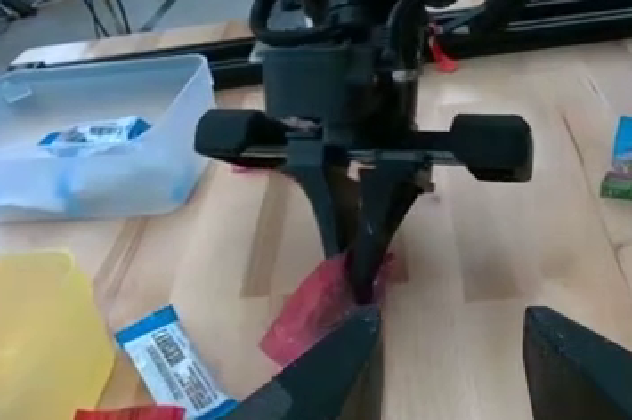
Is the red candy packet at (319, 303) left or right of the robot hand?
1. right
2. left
2
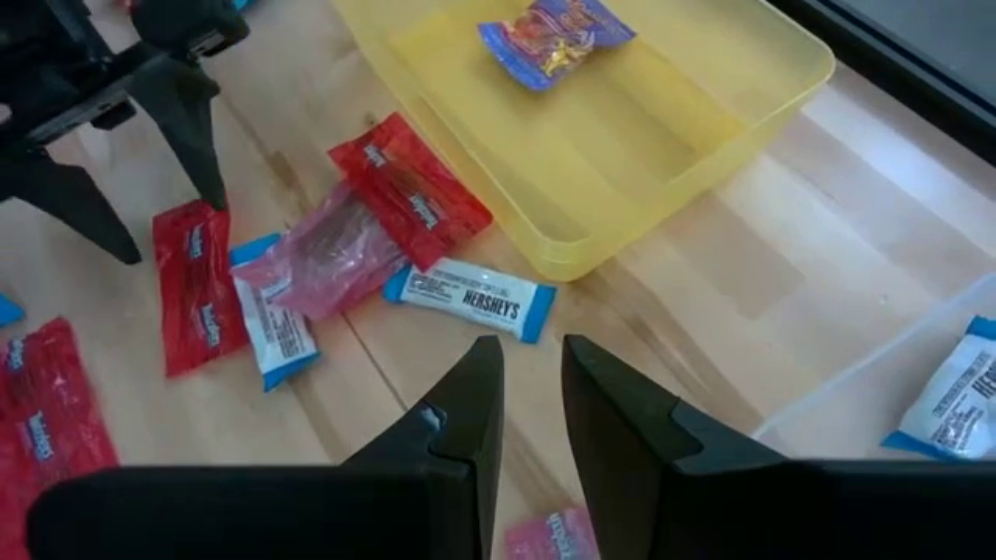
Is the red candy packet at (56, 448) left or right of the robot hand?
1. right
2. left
2
